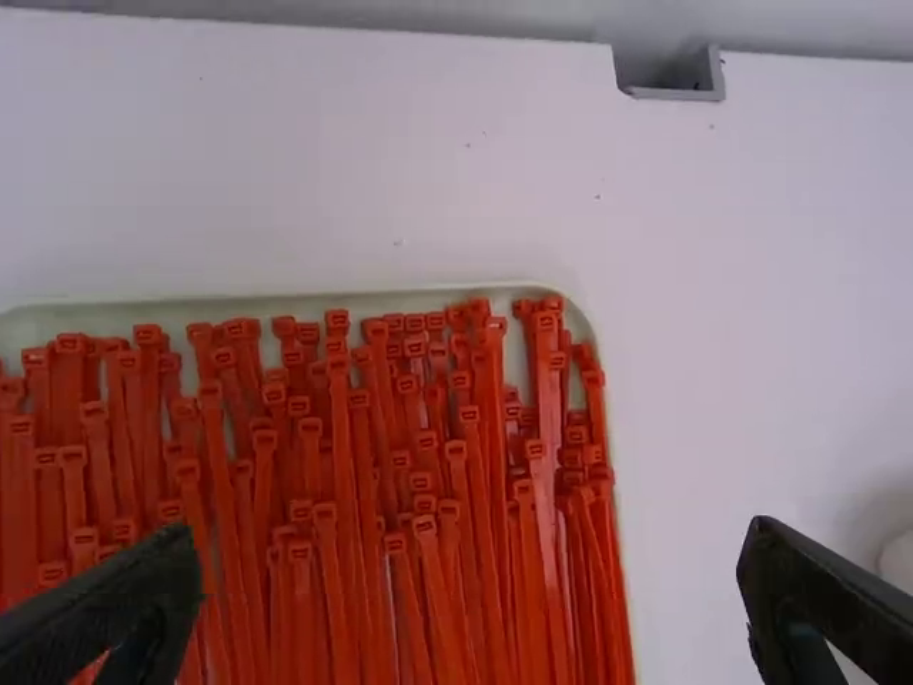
What is the projected distance from the fingertips to the pale tray at [171, 310] along the approach direction, in centimeters?
Answer: 14.1 cm
Please report the left/right offset of the pale tray at [171, 310] from the gripper. I need it in centimeters.
Answer: 12.3 cm left
